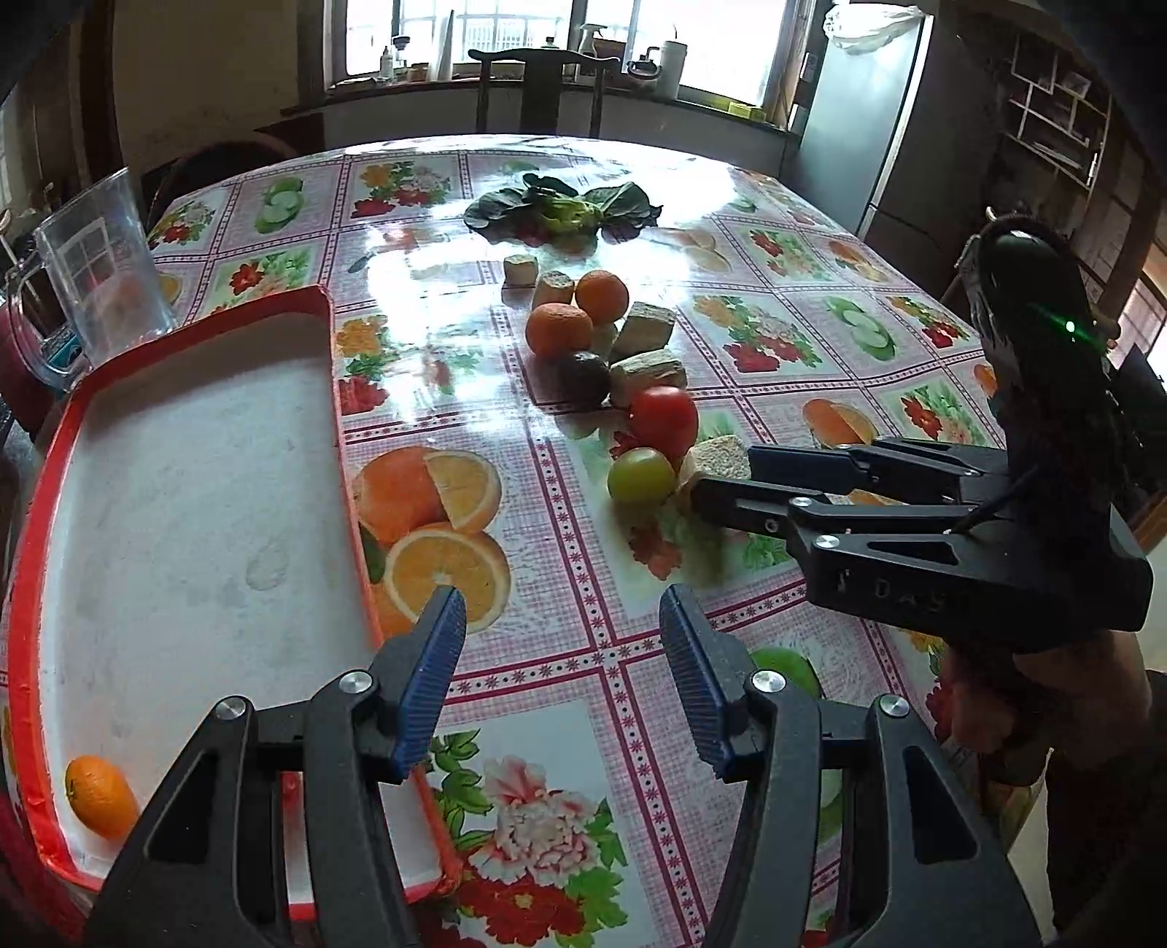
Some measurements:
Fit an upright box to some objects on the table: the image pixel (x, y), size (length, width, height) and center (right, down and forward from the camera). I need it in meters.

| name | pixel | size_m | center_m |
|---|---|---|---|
| dark purple round fruit | [584, 375] | [0.023, 0.018, 0.021] | [0.001, -0.045, 0.221] |

